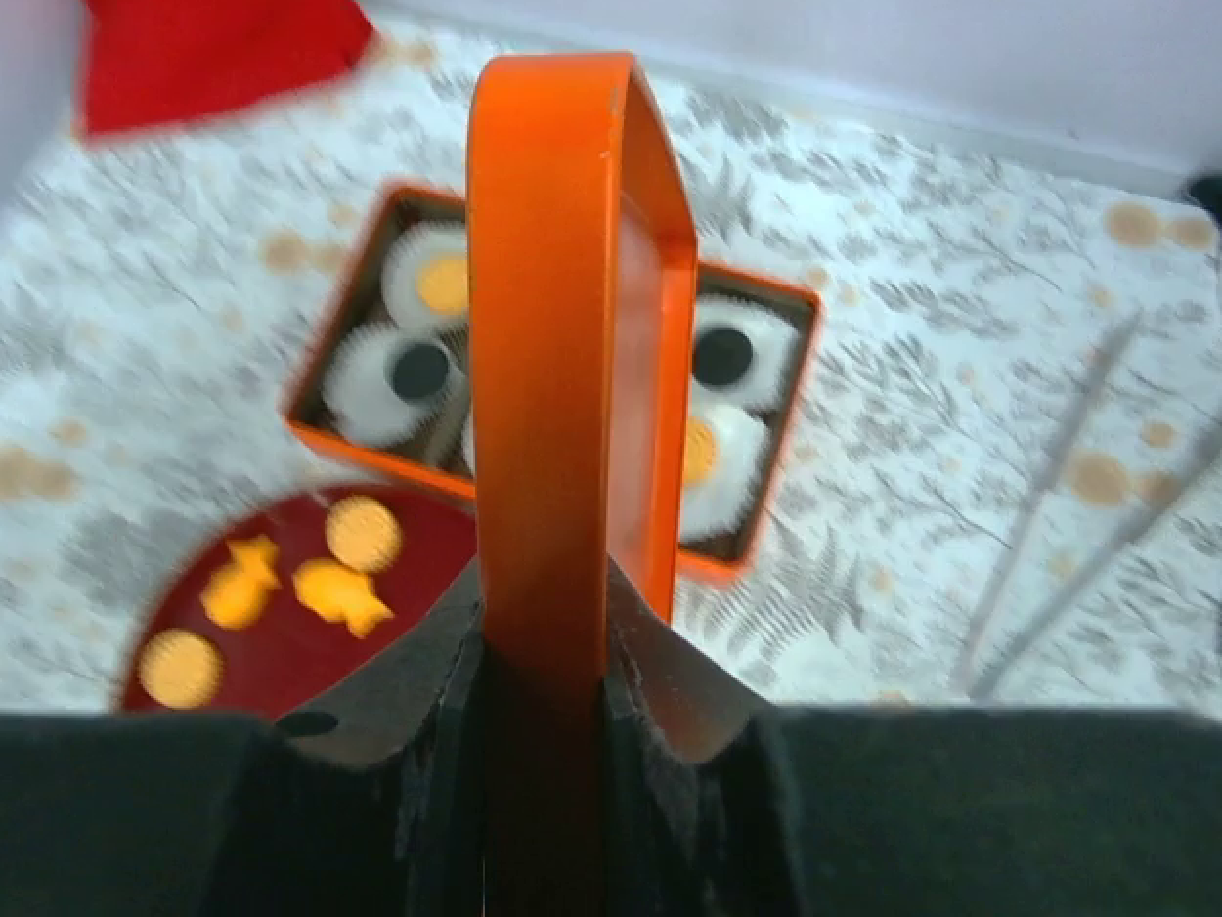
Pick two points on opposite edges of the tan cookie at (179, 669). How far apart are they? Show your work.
True size ≈ 5.5 cm
Endpoints: (142, 651), (216, 688)
Apparent size = √((216 - 142)² + (688 - 651)²) = 83 px
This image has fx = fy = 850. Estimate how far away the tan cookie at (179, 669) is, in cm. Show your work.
Depth = focal length × true size / apparent size = 850 × 5.5 / 83 = 56.3 cm
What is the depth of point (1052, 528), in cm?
55.4
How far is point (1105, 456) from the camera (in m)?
0.565
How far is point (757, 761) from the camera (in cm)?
3.5
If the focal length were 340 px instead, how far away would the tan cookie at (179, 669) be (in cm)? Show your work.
Depth = focal length × true size / apparent size = 340 × 5.5 / 83 = 22.5 cm
